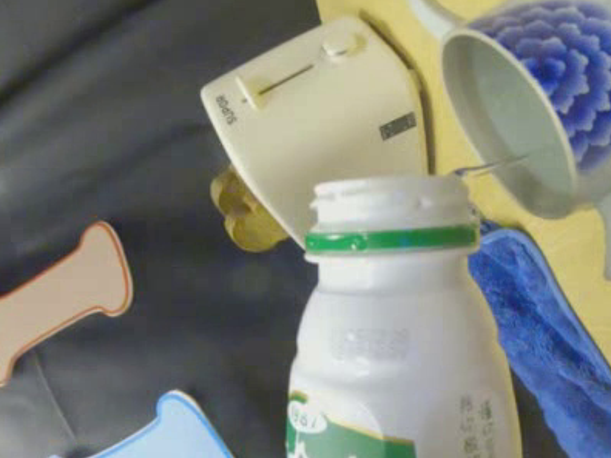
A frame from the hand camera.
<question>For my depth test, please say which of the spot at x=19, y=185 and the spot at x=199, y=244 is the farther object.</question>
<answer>spot at x=19, y=185</answer>
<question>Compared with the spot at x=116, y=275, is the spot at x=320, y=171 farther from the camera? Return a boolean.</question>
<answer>false</answer>
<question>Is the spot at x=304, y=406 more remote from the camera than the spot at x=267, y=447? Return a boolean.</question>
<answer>false</answer>
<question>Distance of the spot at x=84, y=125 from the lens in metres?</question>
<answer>0.740</answer>
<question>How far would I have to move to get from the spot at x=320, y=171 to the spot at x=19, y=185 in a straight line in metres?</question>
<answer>0.605</answer>
